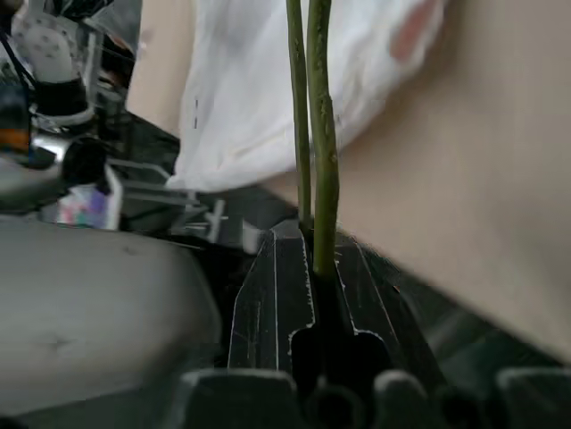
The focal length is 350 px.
What's the depth to pixel (553, 305)? In cm, please. Reply in plain English.

13.2 cm or so.

Distance of pixel (329, 117) from the lens? In cm, please. Reply in plain English.

The camera is 6.2 cm from pixel (329, 117).

What's the camera depth reading for pixel (463, 125)? In cm, please. Reply in plain English.

The camera is 15.9 cm from pixel (463, 125).

